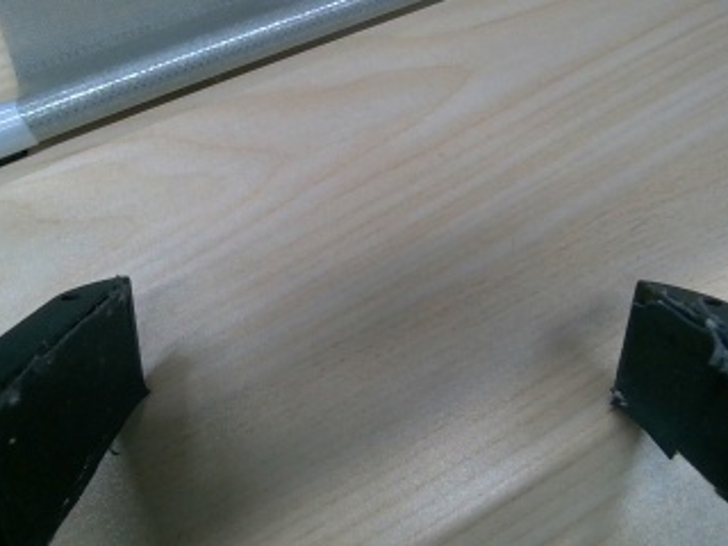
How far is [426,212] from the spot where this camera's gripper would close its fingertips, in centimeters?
2.6

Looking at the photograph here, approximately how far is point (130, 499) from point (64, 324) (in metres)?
0.041

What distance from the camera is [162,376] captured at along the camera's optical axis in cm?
9.9

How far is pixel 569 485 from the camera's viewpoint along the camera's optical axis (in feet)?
0.314

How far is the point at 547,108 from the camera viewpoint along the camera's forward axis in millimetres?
137

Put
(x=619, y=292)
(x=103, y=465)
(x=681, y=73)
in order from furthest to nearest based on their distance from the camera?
(x=681, y=73)
(x=619, y=292)
(x=103, y=465)

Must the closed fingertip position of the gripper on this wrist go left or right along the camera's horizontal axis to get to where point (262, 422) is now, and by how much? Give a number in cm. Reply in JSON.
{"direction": "left", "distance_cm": 2.3}

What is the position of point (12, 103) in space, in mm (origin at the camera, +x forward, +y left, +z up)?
(114, 85, 41)

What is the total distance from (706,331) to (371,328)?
0.191ft

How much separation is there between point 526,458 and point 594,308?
3.7cm

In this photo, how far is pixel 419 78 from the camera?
13.9 centimetres

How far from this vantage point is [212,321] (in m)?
0.105

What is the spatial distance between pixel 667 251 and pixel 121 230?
5.05 inches

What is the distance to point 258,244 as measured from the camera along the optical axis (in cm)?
11.4

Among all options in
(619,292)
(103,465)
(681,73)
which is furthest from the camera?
(681,73)

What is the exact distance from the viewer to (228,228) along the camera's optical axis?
11.5cm

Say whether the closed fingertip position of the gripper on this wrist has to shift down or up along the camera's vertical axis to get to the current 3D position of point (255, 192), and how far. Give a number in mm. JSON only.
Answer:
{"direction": "up", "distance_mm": 27}

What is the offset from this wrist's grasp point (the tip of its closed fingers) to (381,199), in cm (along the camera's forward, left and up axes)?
(0.7, -0.1, 2.6)

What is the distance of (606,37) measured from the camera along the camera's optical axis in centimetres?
15.0

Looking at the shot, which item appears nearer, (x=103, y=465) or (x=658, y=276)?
(x=103, y=465)

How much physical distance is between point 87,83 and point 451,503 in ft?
0.416

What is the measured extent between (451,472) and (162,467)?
55 millimetres

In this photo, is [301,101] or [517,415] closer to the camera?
[517,415]

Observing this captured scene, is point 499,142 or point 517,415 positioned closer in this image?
point 517,415

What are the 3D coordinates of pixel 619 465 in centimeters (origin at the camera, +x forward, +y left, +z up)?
(9.8, -4.9, -3.7)

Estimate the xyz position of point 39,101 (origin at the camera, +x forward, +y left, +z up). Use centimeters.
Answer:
(11.5, 7.9, 4.2)

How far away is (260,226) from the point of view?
116 millimetres
